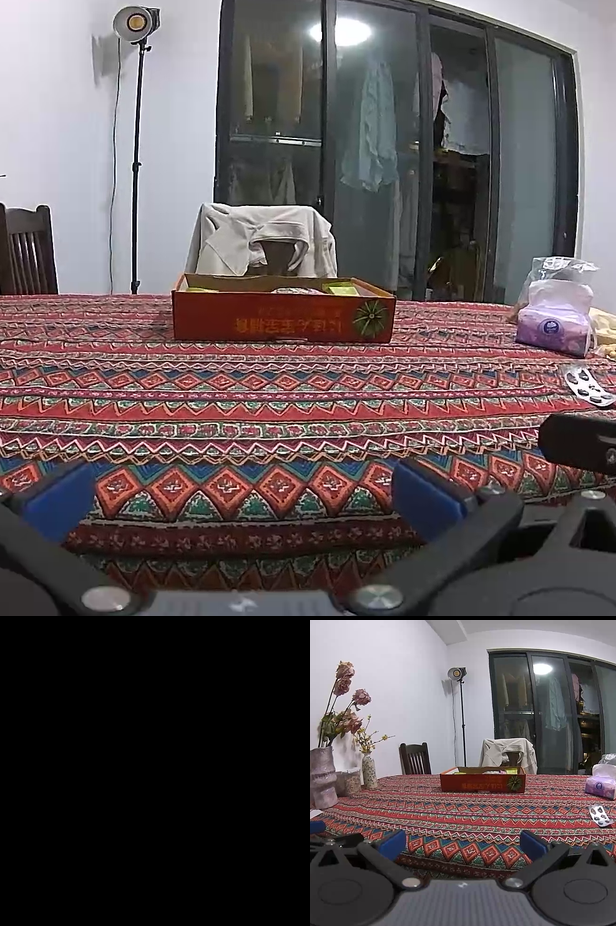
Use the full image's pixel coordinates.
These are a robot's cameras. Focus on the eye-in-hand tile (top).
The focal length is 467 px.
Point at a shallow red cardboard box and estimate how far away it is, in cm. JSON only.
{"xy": [284, 318], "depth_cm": 65.6}
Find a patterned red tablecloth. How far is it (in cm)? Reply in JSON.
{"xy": [186, 406], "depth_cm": 42.9}
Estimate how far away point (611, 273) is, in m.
2.364
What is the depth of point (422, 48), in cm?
213.4
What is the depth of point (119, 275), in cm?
214.2
